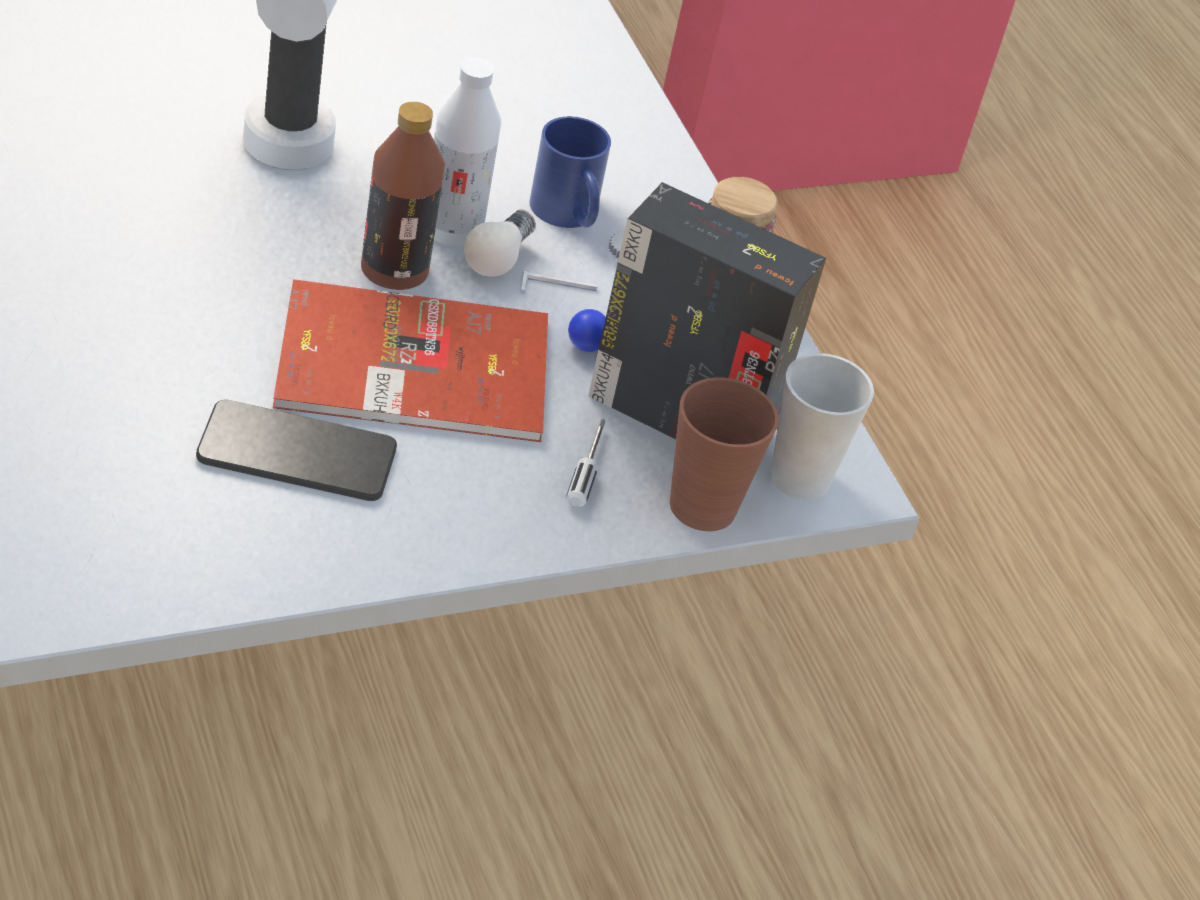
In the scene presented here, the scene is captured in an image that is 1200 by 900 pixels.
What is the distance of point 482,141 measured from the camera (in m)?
2.105

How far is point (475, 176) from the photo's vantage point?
6.992 feet

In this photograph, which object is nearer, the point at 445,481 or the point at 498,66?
the point at 445,481

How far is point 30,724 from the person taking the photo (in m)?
2.619

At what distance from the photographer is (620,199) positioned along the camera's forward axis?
227.8 centimetres

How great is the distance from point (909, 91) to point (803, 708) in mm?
1111

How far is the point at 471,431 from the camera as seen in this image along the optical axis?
2.009 metres

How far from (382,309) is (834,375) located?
410 mm

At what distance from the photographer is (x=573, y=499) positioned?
1.956 meters

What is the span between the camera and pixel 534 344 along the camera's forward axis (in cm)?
208.7

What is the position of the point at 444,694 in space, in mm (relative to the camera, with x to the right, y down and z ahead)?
(-183, 288, 2749)

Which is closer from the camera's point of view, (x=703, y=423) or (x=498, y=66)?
(x=703, y=423)

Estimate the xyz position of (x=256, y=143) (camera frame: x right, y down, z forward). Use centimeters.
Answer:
(-32.5, -29.0, 221.2)

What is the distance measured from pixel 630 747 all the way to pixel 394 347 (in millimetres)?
841

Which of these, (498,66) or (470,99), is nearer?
(470,99)

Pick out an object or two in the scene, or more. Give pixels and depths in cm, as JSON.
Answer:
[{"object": "mug", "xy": [570, 172], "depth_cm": 218.6}, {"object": "screwdriver", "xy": [584, 474], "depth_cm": 197.1}]

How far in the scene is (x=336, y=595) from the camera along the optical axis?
6.075 feet

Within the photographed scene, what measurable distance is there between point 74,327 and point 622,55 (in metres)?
0.715
